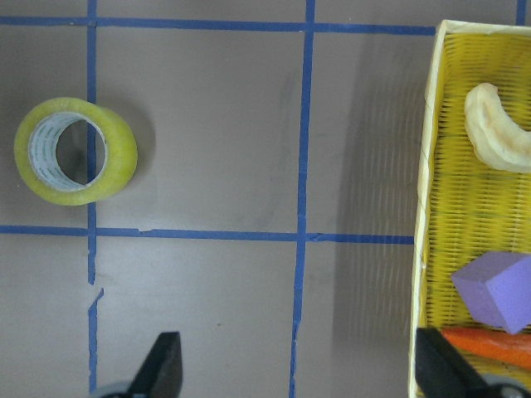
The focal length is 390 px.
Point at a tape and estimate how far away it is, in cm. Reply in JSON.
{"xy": [41, 128], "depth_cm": 39.4}
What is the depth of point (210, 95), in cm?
43.0
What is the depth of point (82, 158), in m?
0.440
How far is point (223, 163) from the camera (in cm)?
43.7
